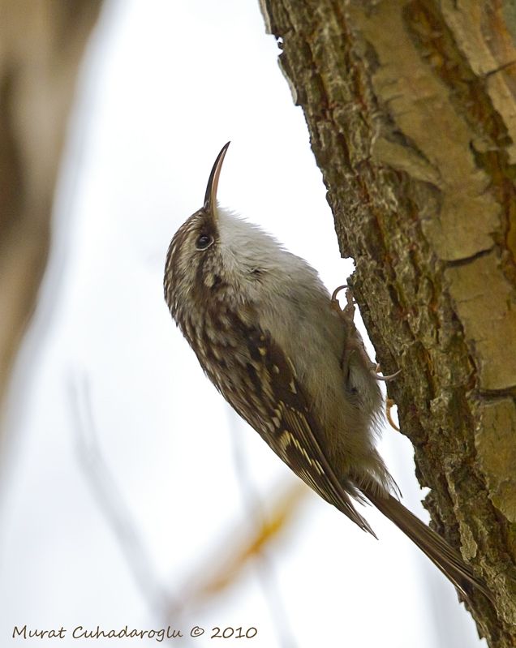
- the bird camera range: 28 cm.
